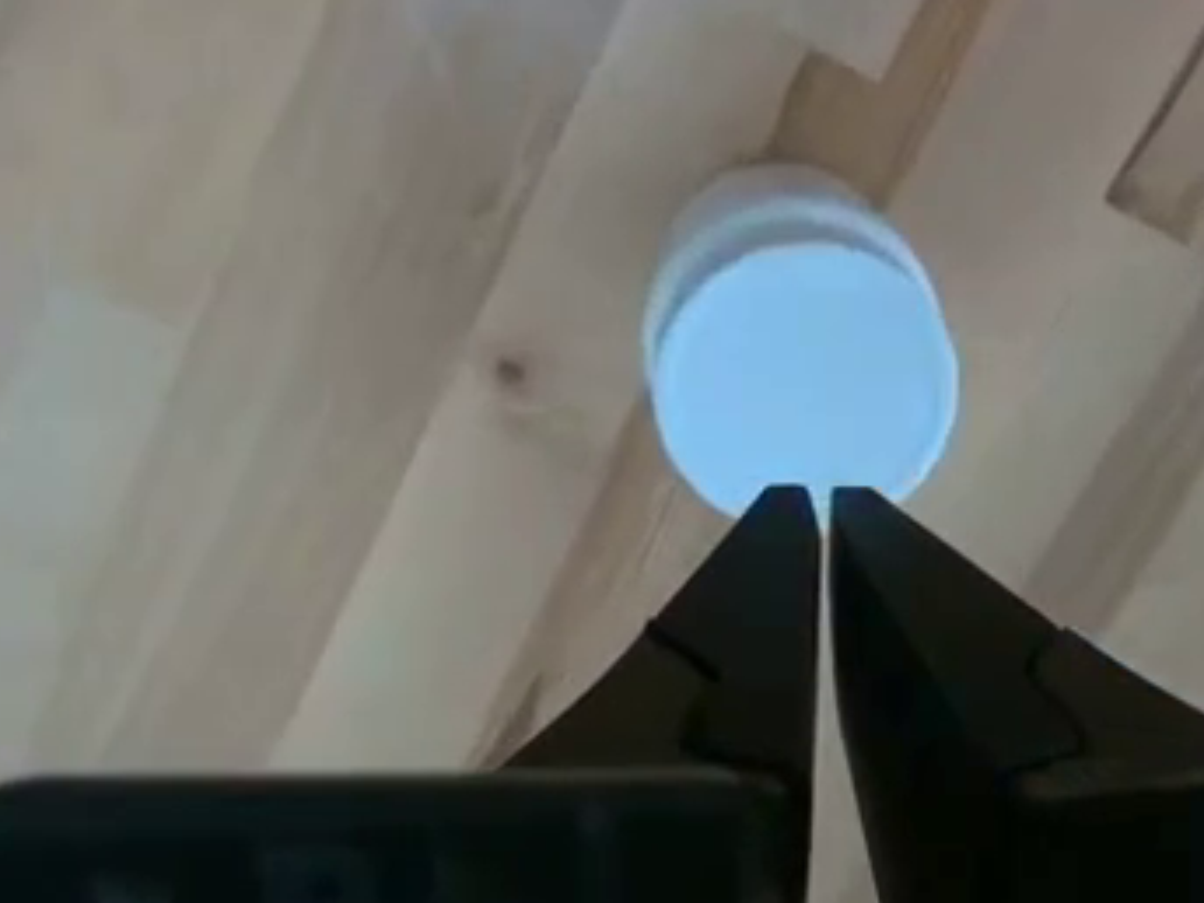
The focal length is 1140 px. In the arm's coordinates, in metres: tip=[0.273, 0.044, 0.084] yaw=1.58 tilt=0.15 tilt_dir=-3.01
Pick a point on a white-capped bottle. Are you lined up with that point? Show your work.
White-capped bottle: pixel (799, 379)
Where the gripper would land: (819, 433)
Gap right in the picture ≈ -0.003 m
Gap up in the picture ≈ 0.007 m
Picture right, in the arm's axes = (cos(yaw), sin(yaw)) = (cos(1.58), sin(1.58)) = (-0.009, 1.000)
Picture up, in the arm's axes = (-sin(yaw), cos(yaw)) = (-1.000, -0.009)
Move = gap right × picture right + gap up × picture up = -0.003 × (-0.009, 1.000) + 0.007 × (-1.000, -0.009) = (-0.007, -0.003) m
Target = tip + move = (0.273, 0.044) + (-0.007, -0.003) = (0.266, 0.041) m
Distance to move = √((-0.007)² + (-0.003)²) = 0.008 m
Lined up (within 0.02 m)? 0.008 < 0.02, so yes
